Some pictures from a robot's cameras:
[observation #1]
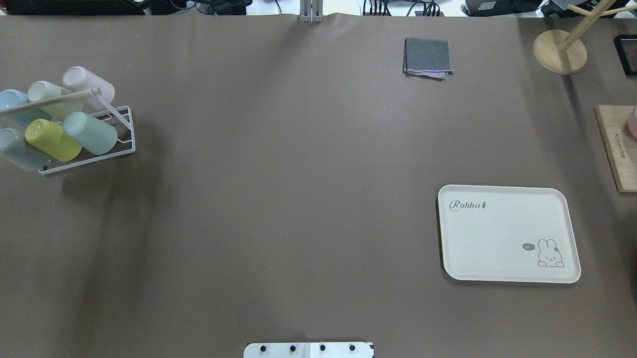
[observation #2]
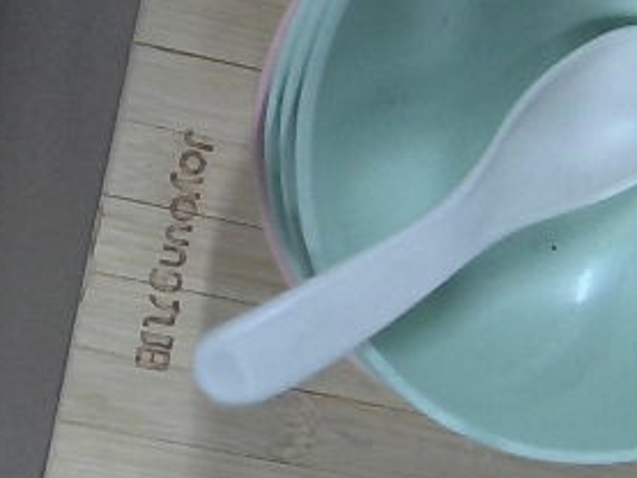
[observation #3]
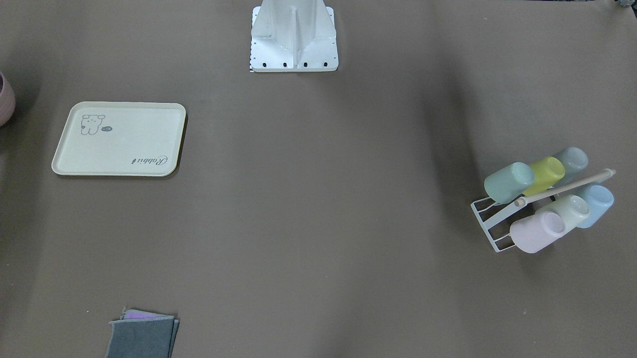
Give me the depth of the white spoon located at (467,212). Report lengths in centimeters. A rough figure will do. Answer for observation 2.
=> 23 centimetres
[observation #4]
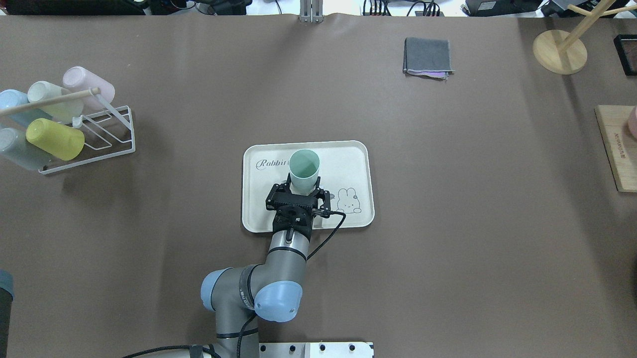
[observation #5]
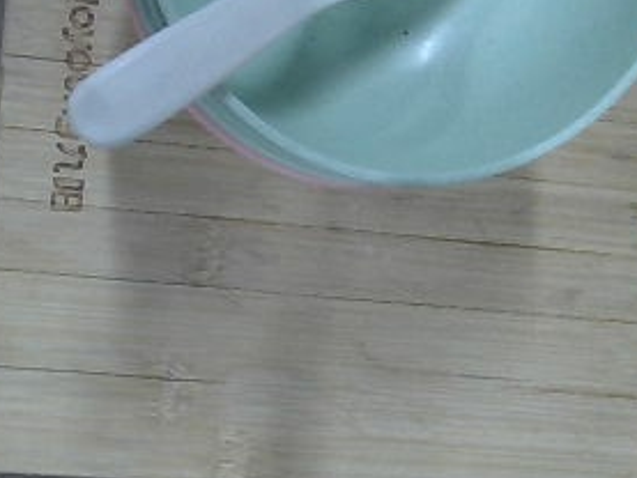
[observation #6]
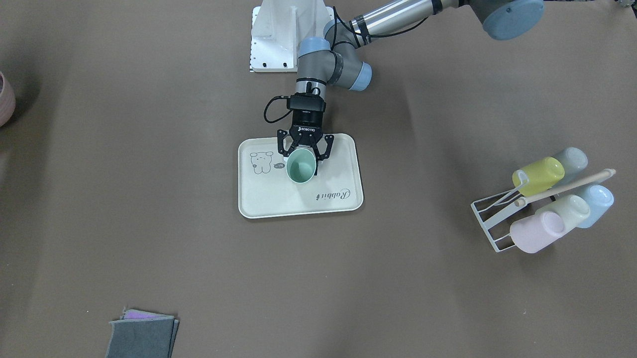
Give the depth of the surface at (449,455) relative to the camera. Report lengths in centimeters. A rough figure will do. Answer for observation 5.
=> 36 centimetres
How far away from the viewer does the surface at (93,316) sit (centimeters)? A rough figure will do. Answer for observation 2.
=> 31 centimetres
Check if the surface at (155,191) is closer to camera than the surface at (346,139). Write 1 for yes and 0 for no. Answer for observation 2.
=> 0
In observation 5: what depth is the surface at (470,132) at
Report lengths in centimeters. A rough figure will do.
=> 28 centimetres
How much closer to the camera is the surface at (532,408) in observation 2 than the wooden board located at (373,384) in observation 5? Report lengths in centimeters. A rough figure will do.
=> 10 centimetres
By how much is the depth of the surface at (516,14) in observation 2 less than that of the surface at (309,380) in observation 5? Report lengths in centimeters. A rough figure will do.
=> 9 centimetres
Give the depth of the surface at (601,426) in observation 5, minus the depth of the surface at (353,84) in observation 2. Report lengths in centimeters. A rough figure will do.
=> 13 centimetres
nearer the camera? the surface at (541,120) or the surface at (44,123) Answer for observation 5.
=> The surface at (541,120)
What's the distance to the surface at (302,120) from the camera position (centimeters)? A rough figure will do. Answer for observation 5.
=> 28 centimetres
